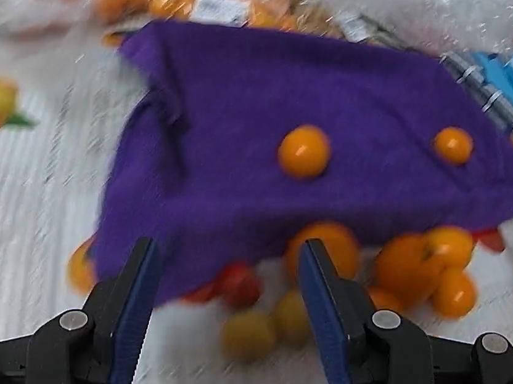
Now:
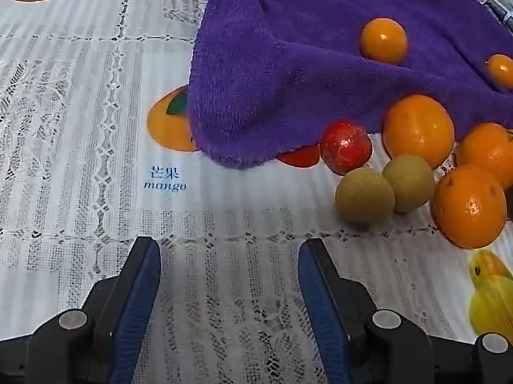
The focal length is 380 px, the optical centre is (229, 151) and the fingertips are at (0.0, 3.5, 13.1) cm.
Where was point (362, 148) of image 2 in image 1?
[251, 290]
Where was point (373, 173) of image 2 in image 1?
[258, 315]
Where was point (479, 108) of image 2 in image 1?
[400, 217]
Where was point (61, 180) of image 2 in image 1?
[3, 324]
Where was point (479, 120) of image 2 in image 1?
[396, 232]
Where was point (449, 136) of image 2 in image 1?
[353, 262]
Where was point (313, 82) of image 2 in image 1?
[203, 234]
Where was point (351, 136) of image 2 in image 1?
[241, 280]
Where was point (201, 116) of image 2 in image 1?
[106, 270]
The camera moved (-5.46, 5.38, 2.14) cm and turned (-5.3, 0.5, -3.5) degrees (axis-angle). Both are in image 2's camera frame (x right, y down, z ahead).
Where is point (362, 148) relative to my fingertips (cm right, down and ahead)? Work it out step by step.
Match in image 1: (251, 290)
Lens distortion: small
Without the rotation = (251, 290) rotated by (5.3, -0.5, 3.5) degrees = (240, 252)
Parallax in x = 240 - 362 = -122 px
Pixels from centre = 240 - 229 = 11 px
Depth = (focal length * move right - pixels from centre * move ahead) / parallax = (380 * (-5.46) - 11 * 2.14) / (-122) = (-2074.8 - 23.54) / (-122) = -2098.34 / (-122) = 17.2 cm
Right of the camera ~ 6.2 cm
Down from the camera ~ -0.2 cm
Offset = (right, down, depth) - fingertips = (6.2, -0.2, 17.2) - (0.0, 3.5, 13.1) = (6.2, -3.7, 4.1) cm
Between the fingers? no
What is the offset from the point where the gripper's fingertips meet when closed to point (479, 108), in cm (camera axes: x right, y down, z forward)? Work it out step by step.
Match in image 1: (400, 217)
Lens distortion: too large to triangulate
Depth by eye ~ 19.8 cm
Right of the camera ~ 15.5 cm
Down from the camera ~ -2.7 cm
Offset = (right, down, depth) - fingertips = (15.5, -2.7, 19.8) - (0.0, 3.5, 13.1) = (15.5, -6.2, 6.7) cm
Between the fingers? no
